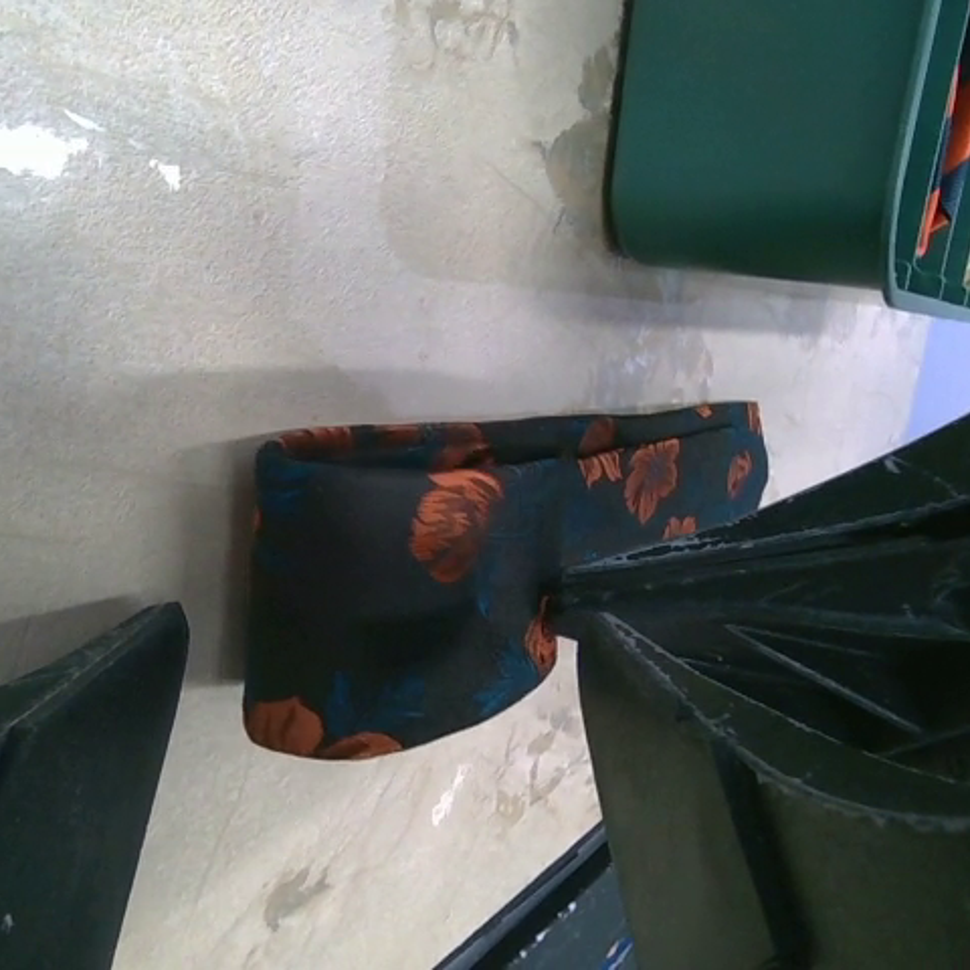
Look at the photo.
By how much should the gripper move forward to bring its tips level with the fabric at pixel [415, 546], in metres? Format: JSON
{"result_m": 0.011}
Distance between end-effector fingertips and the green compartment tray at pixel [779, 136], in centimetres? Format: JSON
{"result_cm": 16.2}
